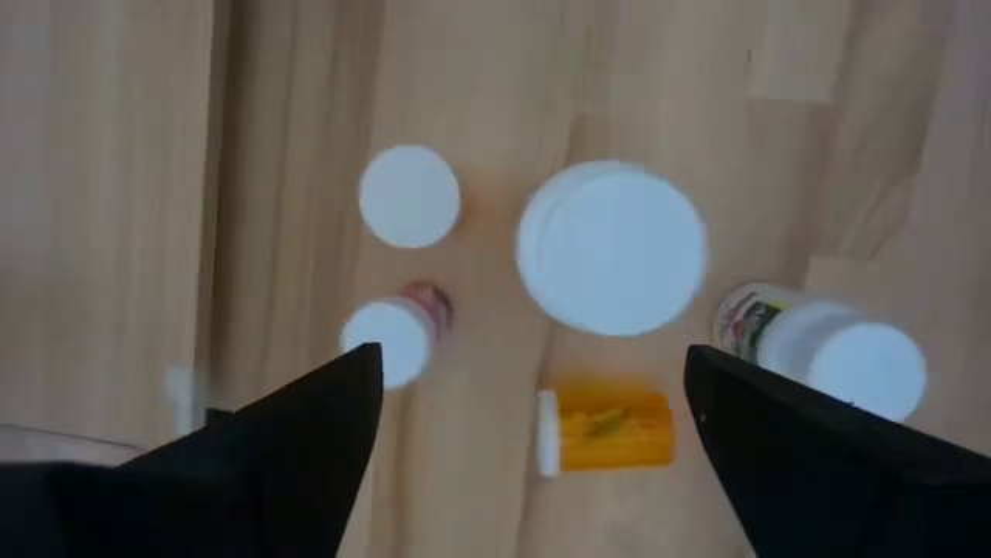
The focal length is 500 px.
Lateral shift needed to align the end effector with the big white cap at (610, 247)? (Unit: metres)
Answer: right by 0.025 m
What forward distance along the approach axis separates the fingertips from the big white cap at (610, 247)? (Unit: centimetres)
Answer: 5.6 cm
